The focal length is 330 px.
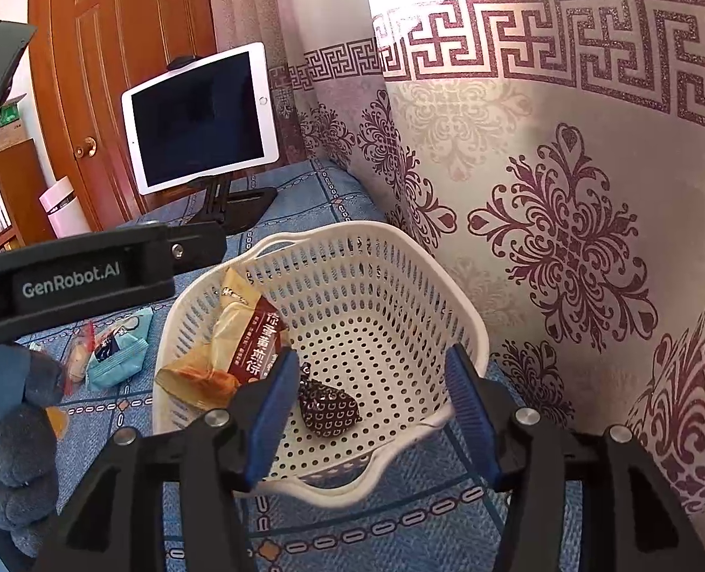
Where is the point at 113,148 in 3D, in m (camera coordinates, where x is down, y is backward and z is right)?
(-0.447, -0.837, -0.825)

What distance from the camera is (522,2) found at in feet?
0.346

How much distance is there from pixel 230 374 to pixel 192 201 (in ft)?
1.726

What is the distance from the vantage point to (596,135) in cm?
10.9

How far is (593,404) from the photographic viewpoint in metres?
0.167

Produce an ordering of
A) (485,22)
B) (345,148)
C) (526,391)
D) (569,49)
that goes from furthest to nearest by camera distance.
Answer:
(345,148) → (526,391) → (485,22) → (569,49)

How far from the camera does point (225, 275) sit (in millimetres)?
225

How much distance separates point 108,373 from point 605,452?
1.064 feet

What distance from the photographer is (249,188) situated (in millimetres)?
567

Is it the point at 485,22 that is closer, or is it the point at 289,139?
the point at 485,22

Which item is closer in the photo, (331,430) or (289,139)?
(331,430)

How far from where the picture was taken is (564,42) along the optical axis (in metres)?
0.099

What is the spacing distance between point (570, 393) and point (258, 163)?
1.406 ft

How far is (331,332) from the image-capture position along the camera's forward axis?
0.249m

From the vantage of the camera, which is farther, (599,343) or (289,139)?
(289,139)

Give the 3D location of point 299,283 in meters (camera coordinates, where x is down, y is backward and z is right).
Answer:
(-0.002, -0.244, -0.039)

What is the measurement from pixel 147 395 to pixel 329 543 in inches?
7.55

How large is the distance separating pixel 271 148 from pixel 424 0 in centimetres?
30.2

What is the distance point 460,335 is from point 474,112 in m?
0.127

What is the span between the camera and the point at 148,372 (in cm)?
25.1

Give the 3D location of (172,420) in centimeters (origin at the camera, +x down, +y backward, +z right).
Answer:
(6.9, -14.0, -9.1)

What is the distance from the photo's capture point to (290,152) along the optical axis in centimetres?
65.2

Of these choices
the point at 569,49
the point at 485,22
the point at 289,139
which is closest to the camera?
the point at 569,49
